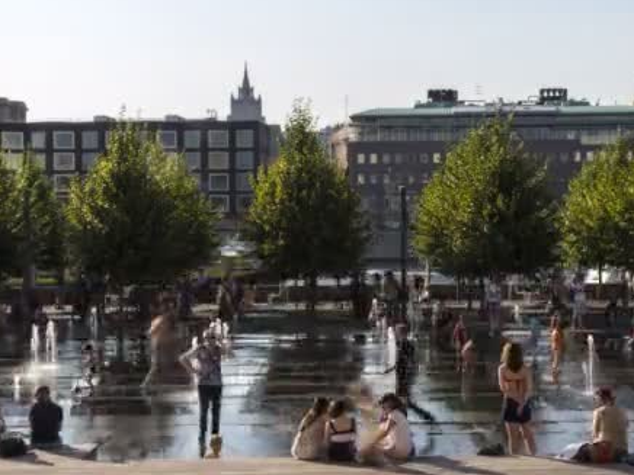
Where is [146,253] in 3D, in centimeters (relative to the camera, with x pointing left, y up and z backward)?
(605, -57, -5139)

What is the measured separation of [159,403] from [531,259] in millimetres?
27346

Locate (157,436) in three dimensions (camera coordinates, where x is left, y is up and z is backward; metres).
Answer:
(2.59, -3.24, -23.58)

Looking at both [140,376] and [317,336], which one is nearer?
[140,376]

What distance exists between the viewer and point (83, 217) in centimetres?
5193

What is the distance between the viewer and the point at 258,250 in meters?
54.6

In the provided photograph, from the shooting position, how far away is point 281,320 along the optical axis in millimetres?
51995

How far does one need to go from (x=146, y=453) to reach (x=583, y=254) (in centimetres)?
4195

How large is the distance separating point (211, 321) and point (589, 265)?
76.0 ft

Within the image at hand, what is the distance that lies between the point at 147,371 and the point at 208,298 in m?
29.7

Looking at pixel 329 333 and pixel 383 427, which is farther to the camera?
pixel 329 333

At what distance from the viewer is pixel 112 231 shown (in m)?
51.2

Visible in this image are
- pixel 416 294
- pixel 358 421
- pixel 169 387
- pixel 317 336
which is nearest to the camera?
pixel 358 421

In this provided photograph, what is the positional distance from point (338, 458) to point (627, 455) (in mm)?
3663

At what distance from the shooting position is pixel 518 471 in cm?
1745

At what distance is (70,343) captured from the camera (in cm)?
4305

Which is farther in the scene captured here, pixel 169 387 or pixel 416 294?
pixel 416 294

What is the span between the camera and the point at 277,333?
46.3 meters

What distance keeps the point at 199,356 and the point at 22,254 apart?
34.9m

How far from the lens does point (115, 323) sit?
50.1 meters

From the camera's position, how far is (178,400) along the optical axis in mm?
28183

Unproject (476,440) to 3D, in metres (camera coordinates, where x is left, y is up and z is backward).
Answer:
(-2.49, -3.19, -22.56)

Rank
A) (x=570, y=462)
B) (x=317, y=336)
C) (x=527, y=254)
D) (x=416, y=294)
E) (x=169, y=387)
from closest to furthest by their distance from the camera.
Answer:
(x=570, y=462)
(x=169, y=387)
(x=317, y=336)
(x=527, y=254)
(x=416, y=294)
